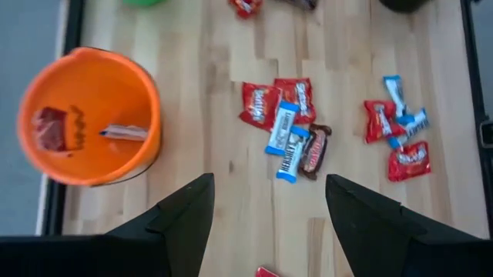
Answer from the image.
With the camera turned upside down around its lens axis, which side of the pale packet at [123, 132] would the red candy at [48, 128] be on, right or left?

right

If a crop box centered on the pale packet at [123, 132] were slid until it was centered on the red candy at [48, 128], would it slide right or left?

left

